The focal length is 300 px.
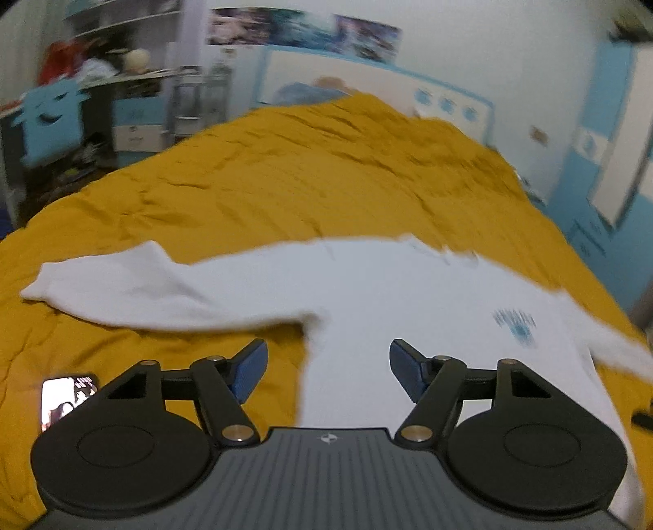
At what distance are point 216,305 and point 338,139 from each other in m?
1.108

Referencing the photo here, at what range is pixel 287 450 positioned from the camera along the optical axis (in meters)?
0.056

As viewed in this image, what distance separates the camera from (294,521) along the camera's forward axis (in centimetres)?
3.8

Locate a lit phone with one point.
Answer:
(65, 398)

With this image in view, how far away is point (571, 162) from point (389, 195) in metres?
2.050

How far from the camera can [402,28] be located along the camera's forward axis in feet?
4.774

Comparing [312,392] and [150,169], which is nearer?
[312,392]

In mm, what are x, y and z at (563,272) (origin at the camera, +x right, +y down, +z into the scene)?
(662, -1, 667)

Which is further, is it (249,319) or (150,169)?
(150,169)

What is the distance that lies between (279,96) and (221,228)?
46.42 inches

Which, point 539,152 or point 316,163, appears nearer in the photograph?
point 316,163

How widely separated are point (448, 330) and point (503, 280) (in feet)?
0.832

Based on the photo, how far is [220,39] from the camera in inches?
61.75

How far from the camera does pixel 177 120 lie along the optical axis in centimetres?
151.3

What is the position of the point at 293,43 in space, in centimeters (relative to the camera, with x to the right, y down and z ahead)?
(-23.4, -152.6, 157.9)

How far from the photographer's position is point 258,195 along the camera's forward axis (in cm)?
63.5

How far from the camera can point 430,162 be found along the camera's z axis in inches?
48.82

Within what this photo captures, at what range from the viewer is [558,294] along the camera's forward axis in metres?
0.528
